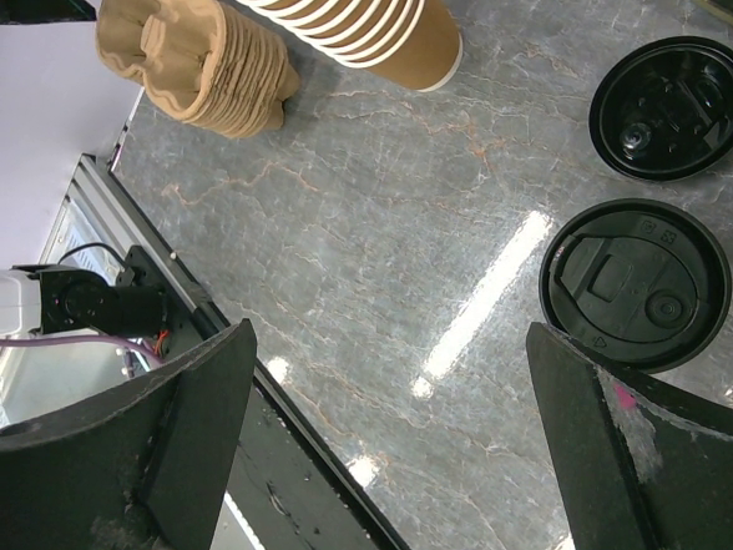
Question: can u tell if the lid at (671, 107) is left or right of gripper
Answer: Right.

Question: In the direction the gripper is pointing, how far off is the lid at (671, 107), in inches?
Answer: 7.8in.

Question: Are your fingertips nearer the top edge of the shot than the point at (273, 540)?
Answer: Yes.

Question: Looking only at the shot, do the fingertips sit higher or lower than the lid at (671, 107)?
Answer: Lower.

